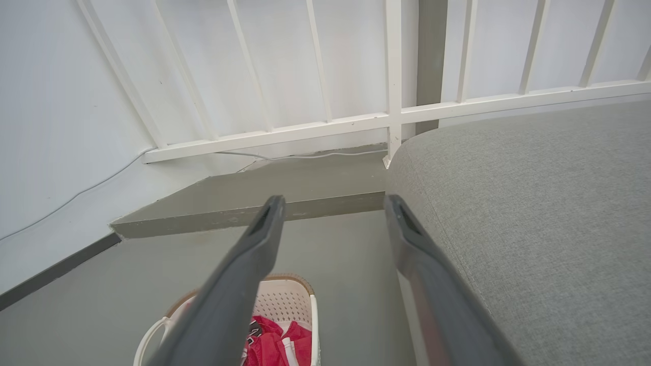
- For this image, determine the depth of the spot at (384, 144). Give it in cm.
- Around 100.3 cm
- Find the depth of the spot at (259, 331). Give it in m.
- Around 0.501 m
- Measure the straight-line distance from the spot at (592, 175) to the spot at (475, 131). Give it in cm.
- Around 17.1 cm
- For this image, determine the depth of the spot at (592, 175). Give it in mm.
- Around 257 mm
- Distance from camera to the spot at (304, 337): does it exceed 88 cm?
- No
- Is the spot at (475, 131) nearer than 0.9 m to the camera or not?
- Yes
